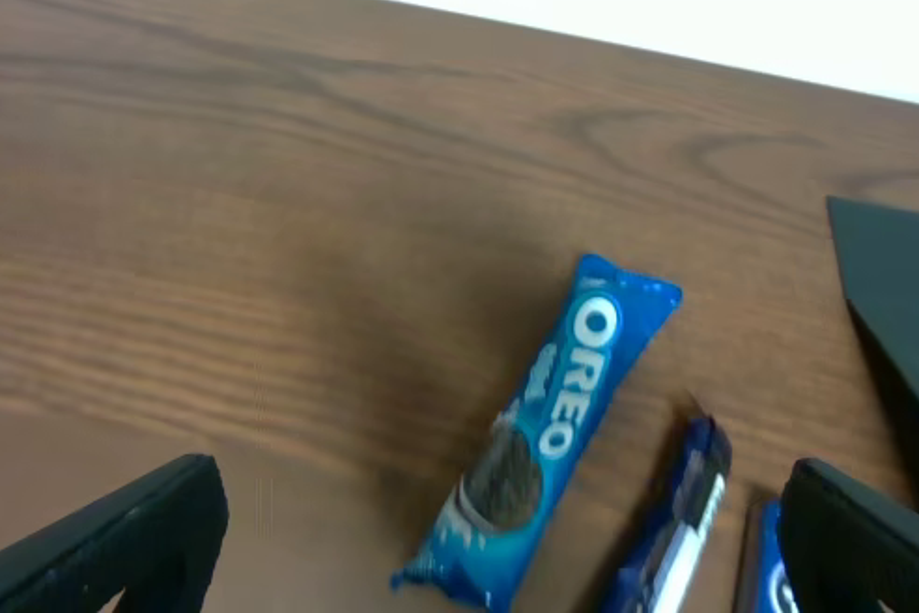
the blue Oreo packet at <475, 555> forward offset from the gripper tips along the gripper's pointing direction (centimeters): 9.2
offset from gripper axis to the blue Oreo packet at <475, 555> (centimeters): left by 0.8, down by 12.8
